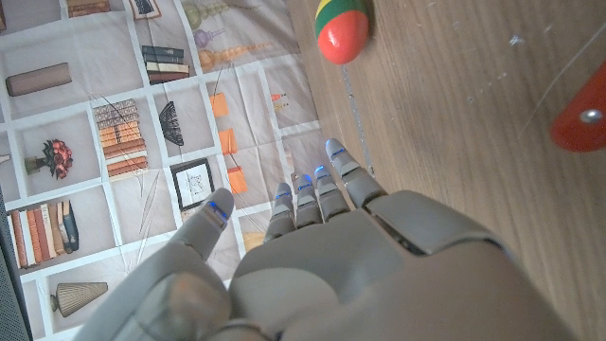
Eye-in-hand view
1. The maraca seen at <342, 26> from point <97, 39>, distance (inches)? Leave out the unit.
27.1
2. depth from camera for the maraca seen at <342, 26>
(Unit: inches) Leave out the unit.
8.2
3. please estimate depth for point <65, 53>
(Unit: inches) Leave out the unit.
21.5
